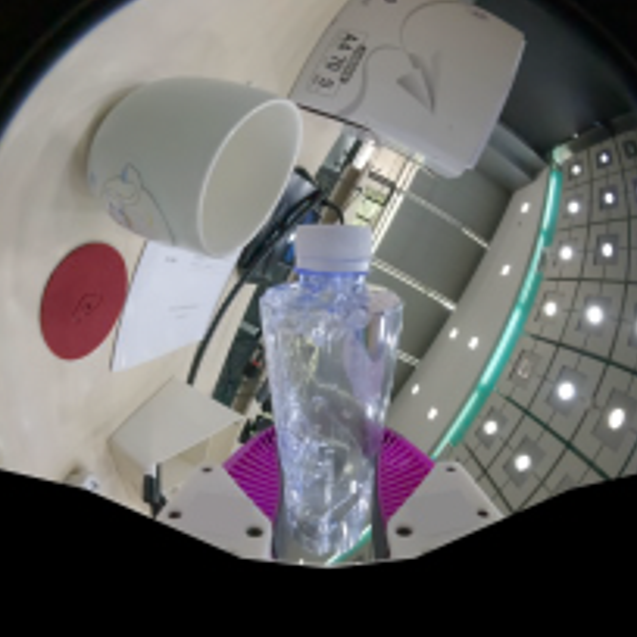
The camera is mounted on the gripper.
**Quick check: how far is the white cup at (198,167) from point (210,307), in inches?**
13.1

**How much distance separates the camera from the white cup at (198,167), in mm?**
75

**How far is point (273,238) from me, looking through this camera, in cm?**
42.8

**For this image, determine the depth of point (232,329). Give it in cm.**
55.1

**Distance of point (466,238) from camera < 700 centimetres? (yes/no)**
yes

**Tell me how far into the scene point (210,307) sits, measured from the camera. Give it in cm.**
38.4

